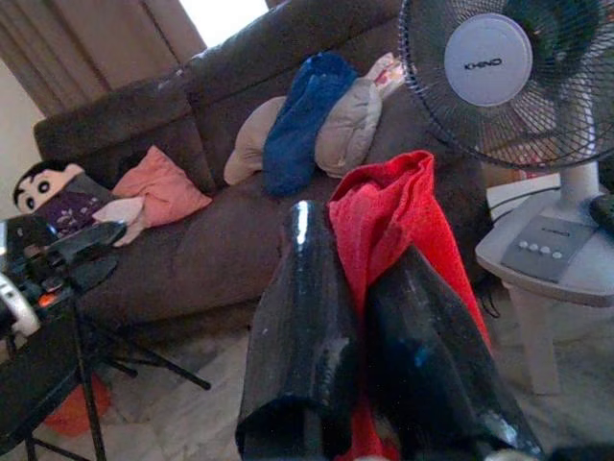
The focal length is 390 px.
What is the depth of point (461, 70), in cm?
49.5
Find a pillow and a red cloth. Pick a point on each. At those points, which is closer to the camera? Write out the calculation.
Pillow: pixel (346, 134), depth ≈ 94.1 cm
Red cloth: pixel (385, 210), depth ≈ 6.9 cm
Comparison: 6.9 < 94.1
Closer: red cloth
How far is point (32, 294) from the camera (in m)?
0.354
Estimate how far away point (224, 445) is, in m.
1.122
